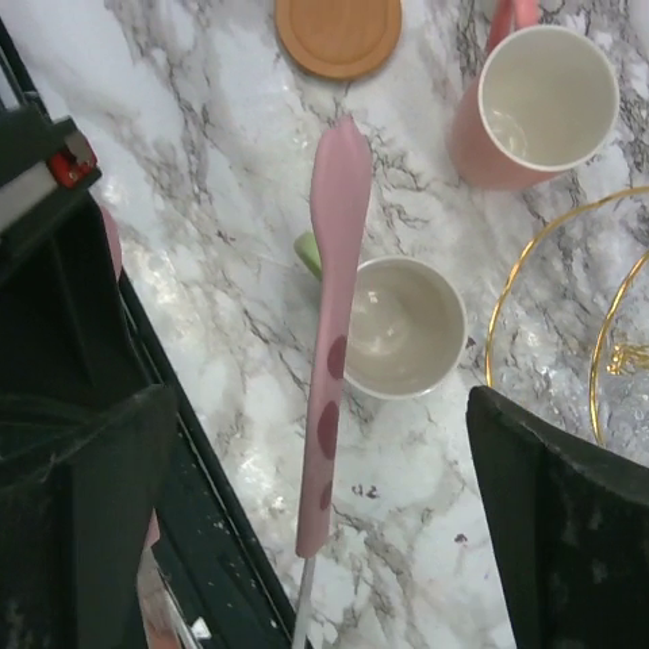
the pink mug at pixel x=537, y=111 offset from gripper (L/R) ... 0.14m right
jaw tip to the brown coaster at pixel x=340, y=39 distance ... 0.32m
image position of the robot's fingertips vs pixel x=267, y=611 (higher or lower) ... higher
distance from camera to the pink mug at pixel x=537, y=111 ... 0.36m
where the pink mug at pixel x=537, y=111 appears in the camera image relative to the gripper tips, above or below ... above
